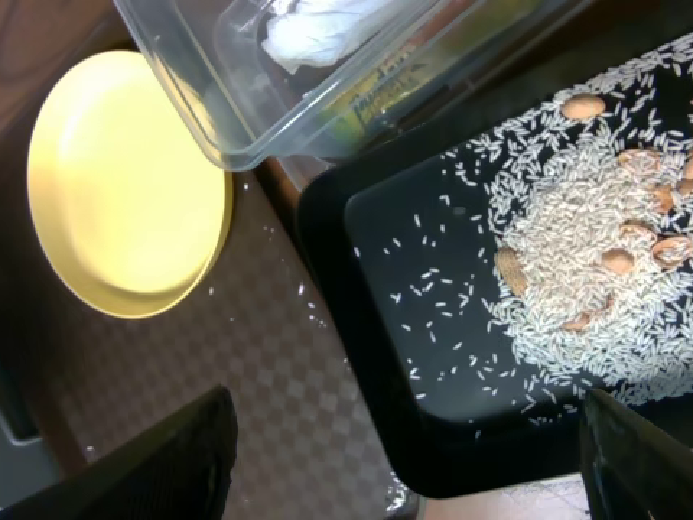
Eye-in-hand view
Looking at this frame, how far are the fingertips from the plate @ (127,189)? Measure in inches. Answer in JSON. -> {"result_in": 13.2}
